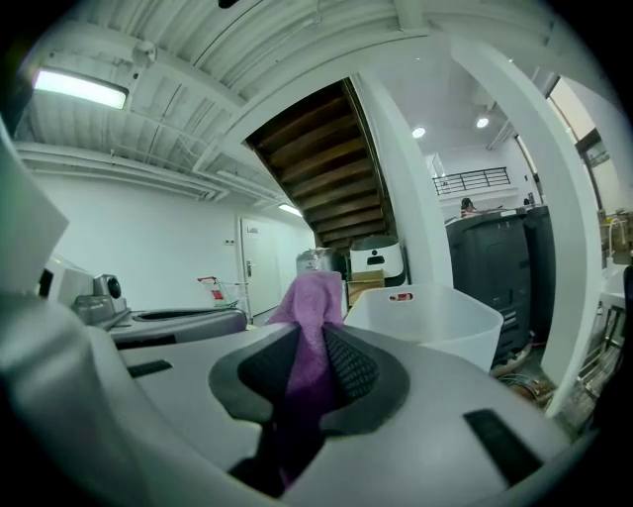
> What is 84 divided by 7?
84 divided by 7 is 12.
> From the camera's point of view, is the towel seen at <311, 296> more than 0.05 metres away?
Yes
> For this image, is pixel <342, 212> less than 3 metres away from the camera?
Yes
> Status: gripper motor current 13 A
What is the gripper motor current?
13 A
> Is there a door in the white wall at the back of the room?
Yes, there is a white door in the back wall.
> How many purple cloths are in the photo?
There is one purple cloth.
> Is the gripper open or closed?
The gripper is closed on the fabric between its fingers.
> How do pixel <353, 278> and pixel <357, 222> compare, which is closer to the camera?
pixel <353, 278>
